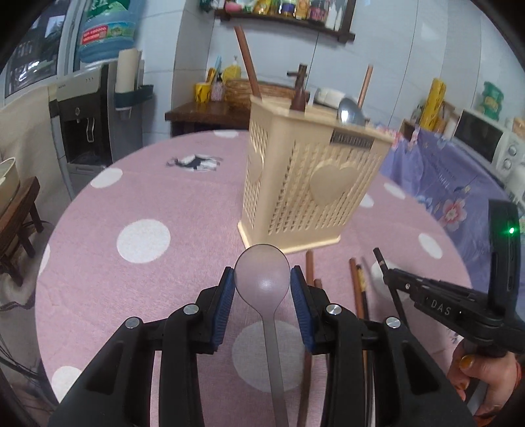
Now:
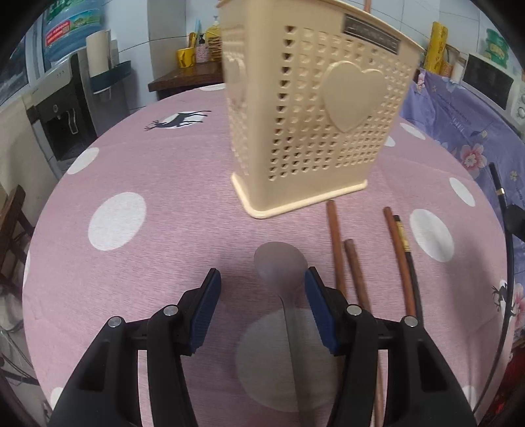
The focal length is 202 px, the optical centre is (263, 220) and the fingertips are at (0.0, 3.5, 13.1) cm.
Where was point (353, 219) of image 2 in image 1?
[324, 265]
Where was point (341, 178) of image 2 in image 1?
[319, 234]
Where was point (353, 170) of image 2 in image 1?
[328, 230]
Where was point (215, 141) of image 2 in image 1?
[226, 191]
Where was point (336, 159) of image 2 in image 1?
[315, 222]
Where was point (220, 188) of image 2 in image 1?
[229, 232]
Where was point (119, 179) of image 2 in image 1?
[145, 207]
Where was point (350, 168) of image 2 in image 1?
[326, 228]
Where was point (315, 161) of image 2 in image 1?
[300, 222]
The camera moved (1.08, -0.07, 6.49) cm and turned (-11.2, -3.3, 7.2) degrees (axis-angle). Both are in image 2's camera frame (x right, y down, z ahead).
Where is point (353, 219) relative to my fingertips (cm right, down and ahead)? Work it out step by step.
In image 1: (324, 265)
Lens distortion: too large to triangulate
Estimated depth ≈ 16.3 cm
Right of the camera ≈ 7.8 cm
Down from the camera ≈ -0.1 cm
Offset = (right, down, depth) − fingertips = (7.8, -0.1, 16.3) − (0.0, 3.5, 13.1) = (7.8, -3.6, 3.2) cm
Would the fingertips close on that exact spot? no
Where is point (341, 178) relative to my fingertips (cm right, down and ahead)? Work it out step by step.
In image 1: (319, 234)
Lens distortion: too large to triangulate
Estimated depth ≈ 16.4 cm
Right of the camera ≈ 6.9 cm
Down from the camera ≈ -3.7 cm
Offset = (right, down, depth) − fingertips = (6.9, -3.7, 16.4) − (0.0, 3.5, 13.1) = (6.9, -7.2, 3.3) cm
Would the fingertips close on that exact spot? no
